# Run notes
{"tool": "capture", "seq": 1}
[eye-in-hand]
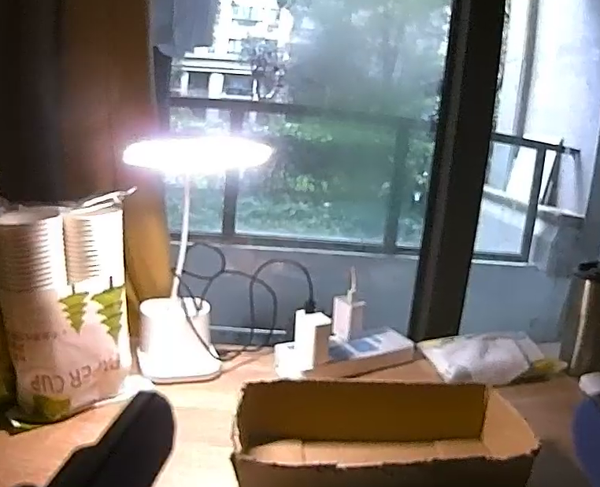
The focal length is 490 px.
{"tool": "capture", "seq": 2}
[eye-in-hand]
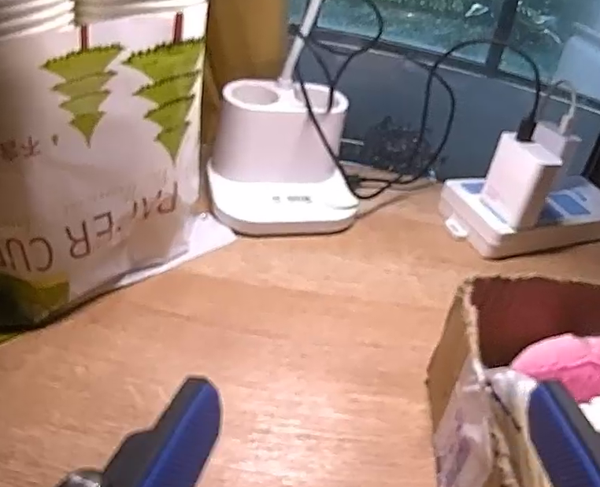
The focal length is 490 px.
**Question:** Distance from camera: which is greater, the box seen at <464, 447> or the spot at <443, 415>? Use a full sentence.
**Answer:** Between the box seen at <464, 447> and the spot at <443, 415>, the more distant from the lens is the spot at <443, 415>.

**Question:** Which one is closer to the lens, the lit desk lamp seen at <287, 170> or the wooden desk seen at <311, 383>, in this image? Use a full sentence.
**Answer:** From the camera's viewpoint, the closer of the lit desk lamp seen at <287, 170> and the wooden desk seen at <311, 383> is the wooden desk.

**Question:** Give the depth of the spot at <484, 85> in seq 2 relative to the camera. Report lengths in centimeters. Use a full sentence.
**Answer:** The camera sees the spot at <484, 85> in seq 2 at a depth of 47.7 cm.

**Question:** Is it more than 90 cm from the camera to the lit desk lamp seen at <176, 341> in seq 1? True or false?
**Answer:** False

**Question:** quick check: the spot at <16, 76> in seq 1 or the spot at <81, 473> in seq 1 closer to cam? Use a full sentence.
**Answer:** Between the spot at <16, 76> in seq 1 and the spot at <81, 473> in seq 1, the one closer to the camera is the spot at <81, 473> in seq 1.

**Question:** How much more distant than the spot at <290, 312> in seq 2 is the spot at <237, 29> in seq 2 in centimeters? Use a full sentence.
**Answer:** The spot at <237, 29> in seq 2 is farther from the camera than the spot at <290, 312> in seq 2 by 6.2 cm.

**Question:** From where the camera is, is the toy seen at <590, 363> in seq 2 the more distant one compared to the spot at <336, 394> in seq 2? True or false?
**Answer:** False

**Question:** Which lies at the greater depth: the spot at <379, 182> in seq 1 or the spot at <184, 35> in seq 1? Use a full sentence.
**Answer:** Of the spot at <379, 182> in seq 1 and the spot at <184, 35> in seq 1, the more distant from the viewpoint is the spot at <379, 182> in seq 1.

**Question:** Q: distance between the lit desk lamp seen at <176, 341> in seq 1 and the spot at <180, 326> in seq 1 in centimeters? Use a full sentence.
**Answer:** The spot at <180, 326> in seq 1 lies at a distance from the lit desk lamp seen at <176, 341> in seq 1 of about 2.1 cm.

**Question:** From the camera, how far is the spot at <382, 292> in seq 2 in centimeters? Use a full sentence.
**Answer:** The distance between the lens and the spot at <382, 292> in seq 2 is 28.9 cm.

